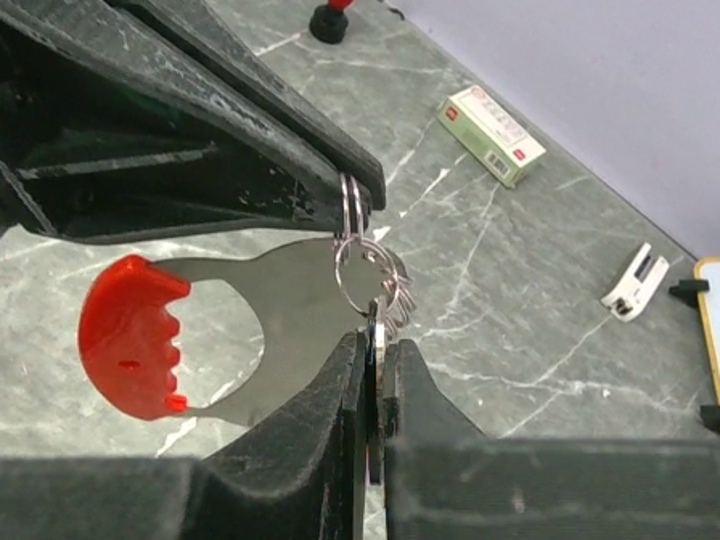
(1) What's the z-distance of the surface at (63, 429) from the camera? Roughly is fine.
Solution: about 16 inches
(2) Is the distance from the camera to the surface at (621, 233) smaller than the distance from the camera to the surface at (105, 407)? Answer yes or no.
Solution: no
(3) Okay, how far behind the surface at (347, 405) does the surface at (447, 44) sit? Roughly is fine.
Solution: about 27 inches
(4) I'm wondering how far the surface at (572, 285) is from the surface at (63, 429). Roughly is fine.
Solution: about 19 inches
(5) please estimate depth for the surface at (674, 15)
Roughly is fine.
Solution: about 24 inches
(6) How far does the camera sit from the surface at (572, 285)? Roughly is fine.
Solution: about 25 inches
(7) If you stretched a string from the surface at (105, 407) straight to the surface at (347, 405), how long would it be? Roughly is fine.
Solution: about 15 inches
